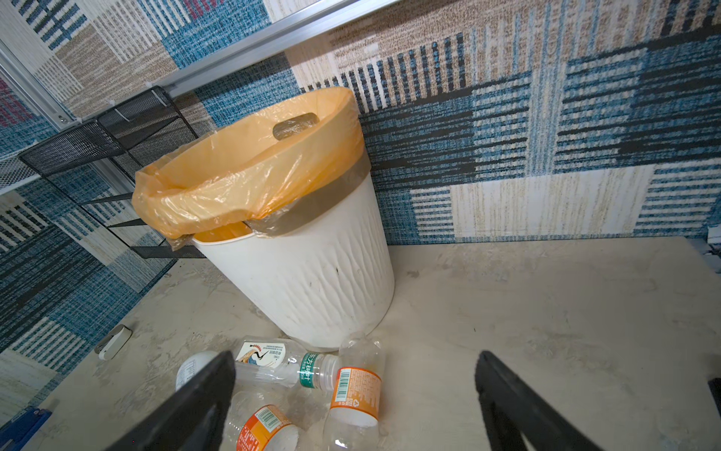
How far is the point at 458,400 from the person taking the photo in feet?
0.984

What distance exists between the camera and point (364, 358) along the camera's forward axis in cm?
32.0

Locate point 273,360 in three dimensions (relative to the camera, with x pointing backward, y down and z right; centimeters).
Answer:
(-35.0, 17.8, -11.4)

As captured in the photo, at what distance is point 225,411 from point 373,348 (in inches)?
11.04

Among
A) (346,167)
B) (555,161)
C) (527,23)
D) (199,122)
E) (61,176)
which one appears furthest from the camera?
(61,176)

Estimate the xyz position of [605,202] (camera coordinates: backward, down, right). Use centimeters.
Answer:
(-37.4, -2.8, 36.7)

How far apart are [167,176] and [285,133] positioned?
7.37 inches

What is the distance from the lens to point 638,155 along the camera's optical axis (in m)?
0.329

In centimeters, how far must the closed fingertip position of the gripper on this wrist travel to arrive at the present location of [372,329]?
32.0

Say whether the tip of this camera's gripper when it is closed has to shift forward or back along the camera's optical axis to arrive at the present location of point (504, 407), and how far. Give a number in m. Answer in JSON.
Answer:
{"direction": "back", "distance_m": 0.017}

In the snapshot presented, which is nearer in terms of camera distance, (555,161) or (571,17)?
(571,17)

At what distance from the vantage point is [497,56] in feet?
1.027

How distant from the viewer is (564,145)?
0.349 m

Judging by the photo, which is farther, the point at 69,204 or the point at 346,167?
the point at 69,204

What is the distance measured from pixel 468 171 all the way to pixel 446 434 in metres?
0.334

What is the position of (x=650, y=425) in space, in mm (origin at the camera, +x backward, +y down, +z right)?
(-239, 179, 277)

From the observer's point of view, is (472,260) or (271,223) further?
(472,260)

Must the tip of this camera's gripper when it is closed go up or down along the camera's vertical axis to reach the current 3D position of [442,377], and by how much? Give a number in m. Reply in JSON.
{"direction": "down", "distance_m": 0.134}

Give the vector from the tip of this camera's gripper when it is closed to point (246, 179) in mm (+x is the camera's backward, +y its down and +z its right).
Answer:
(-111, -83, -88)

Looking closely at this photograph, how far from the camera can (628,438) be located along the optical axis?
0.238 m

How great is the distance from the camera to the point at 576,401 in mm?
267

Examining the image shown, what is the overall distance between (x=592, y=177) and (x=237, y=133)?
53.6cm

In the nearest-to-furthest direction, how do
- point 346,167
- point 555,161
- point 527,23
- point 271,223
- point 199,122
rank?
point 271,223
point 346,167
point 527,23
point 555,161
point 199,122

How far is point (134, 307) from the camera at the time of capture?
2.180 ft

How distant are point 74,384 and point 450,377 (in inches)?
29.47

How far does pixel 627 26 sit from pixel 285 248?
0.415 m

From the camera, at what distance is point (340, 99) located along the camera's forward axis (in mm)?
328
